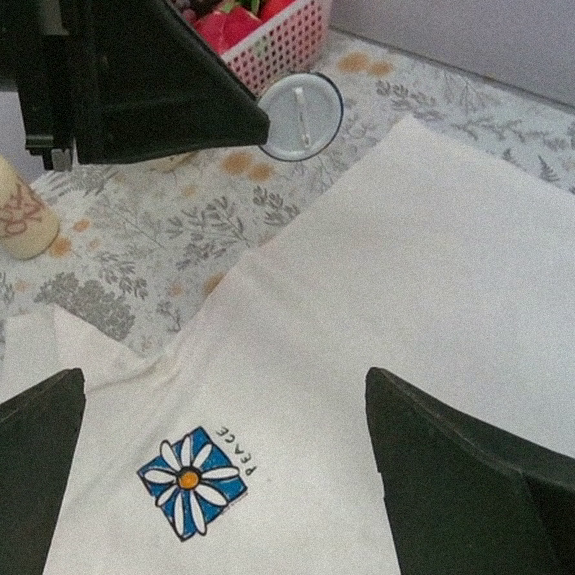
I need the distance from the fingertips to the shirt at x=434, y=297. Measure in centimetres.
34.4 cm
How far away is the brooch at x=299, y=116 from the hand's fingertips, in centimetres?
14.4 cm
